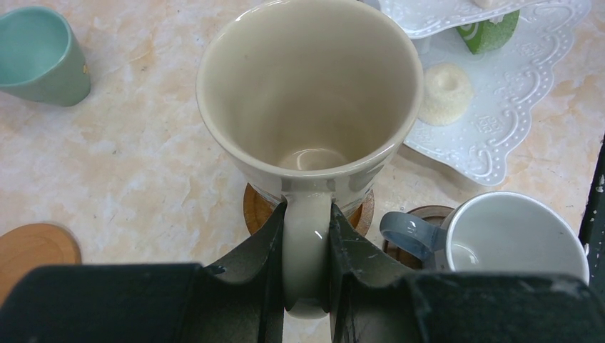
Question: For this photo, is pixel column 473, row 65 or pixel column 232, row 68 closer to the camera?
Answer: pixel column 232, row 68

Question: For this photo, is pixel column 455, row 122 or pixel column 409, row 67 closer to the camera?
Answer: pixel column 409, row 67

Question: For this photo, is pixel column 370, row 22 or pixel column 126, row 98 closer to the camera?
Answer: pixel column 370, row 22

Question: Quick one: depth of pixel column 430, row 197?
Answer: 26.5 cm

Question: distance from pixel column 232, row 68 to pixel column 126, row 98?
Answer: 24.0 cm

